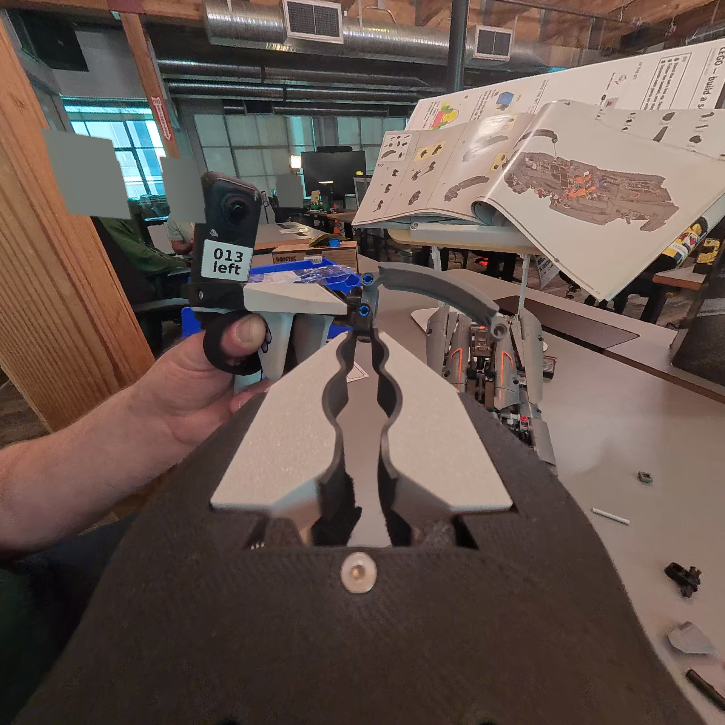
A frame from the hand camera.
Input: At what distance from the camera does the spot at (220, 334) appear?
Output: approx. 7.6 inches
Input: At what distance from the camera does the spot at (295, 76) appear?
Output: approx. 186.7 inches
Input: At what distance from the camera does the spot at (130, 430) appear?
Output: approx. 9.7 inches
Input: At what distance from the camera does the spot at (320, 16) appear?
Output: approx. 137.1 inches
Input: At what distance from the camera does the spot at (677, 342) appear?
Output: approx. 16.9 inches
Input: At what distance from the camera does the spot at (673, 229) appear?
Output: approx. 13.2 inches
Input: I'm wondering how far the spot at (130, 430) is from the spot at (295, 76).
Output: approx. 253.0 inches
